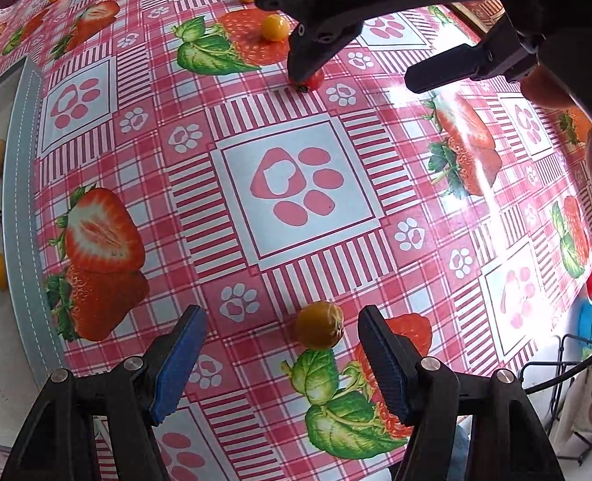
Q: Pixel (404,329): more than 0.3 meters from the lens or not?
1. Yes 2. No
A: 2
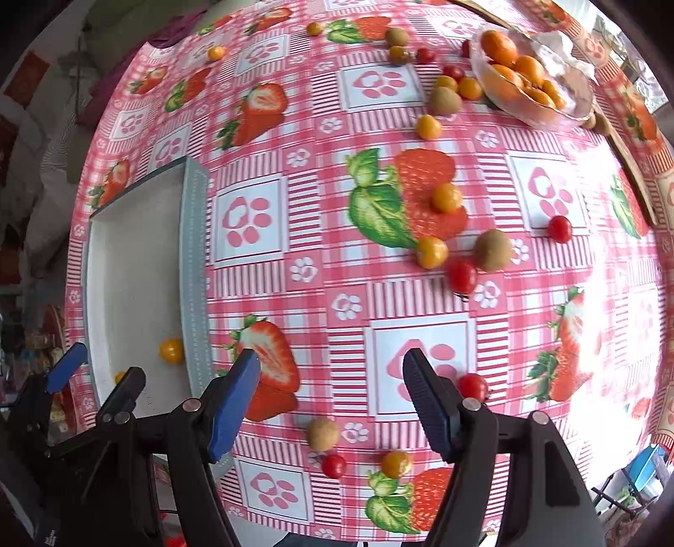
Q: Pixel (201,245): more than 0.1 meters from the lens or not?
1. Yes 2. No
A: 1
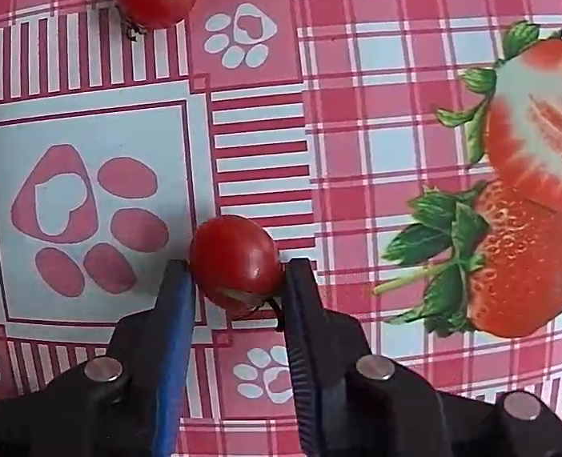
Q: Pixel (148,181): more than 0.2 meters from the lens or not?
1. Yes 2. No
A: 2
